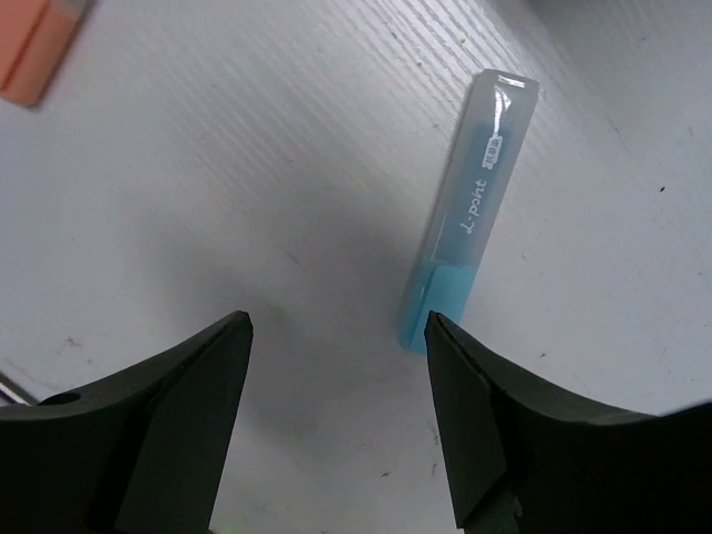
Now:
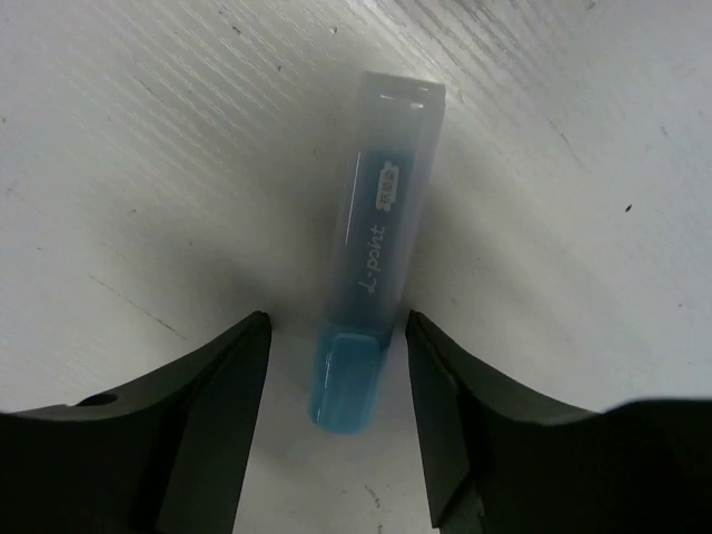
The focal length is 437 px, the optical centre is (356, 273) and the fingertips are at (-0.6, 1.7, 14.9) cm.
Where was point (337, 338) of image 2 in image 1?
[436, 269]
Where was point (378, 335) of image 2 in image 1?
[469, 267]
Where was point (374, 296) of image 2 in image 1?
[470, 236]
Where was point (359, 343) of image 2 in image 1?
[454, 272]
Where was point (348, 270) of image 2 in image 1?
[453, 215]
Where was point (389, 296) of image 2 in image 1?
[481, 238]
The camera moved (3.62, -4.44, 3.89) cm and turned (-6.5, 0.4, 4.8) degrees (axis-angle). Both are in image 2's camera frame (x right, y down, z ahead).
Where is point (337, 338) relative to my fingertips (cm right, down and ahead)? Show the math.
In image 1: (436, 269)
Lens distortion: small
Corrected for the turn = (436, 269) rotated by (6.5, -0.4, -4.8) degrees = (431, 213)
Parallax in y = 213 - 338 = -125 px
Pixels from centre = 213 - 273 = -60 px
Depth = (focal length · move down - pixels from centre · move ahead) / parallax = (437 · (-4.44) - (-60) · 3.89) / (-125) = (-1940.28 - (-233.4)) / (-125) = -1706.88 / (-125) = 13.7 cm
Right of the camera = (x - centre x) · depth / focal length = (337 - 356) · 13.7 / 437 = -0.6 cm
Down from the camera = (y - centre y) · depth / focal length = (338 - 273) · 13.7 / 437 = 2.0 cm
From the fingertips = (right, down, depth) - fingertips = (-0.6, 2.0, 13.7) - (-0.6, 1.7, 14.9) = (0.0, 0.3, -1.2) cm
Is that point where the fingertips would close? yes
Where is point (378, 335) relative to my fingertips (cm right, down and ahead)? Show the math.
In image 1: (469, 267)
Lens distortion: small
Corrected for the turn = (469, 267) rotated by (6.5, -0.4, -4.8) degrees = (464, 208)
Parallax in y = 208 - 335 = -127 px
Pixels from centre = 208 - 273 = -65 px
Depth = (focal length · move down - pixels from centre · move ahead) / parallax = (437 · (-4.44) - (-65) · 3.89) / (-127) = (-1940.28 - (-252.85)) / (-127) = -1687.43 / (-127) = 13.3 cm
Right of the camera = (x - centre x) · depth / focal length = (378 - 356) · 13.3 / 437 = 0.7 cm
Down from the camera = (y - centre y) · depth / focal length = (335 - 273) · 13.3 / 437 = 1.9 cm
From the fingertips = (right, down, depth) - fingertips = (0.7, 1.9, 13.3) - (-0.6, 1.7, 14.9) = (1.3, 0.2, -1.6) cm
Is that point where the fingertips would close? maybe
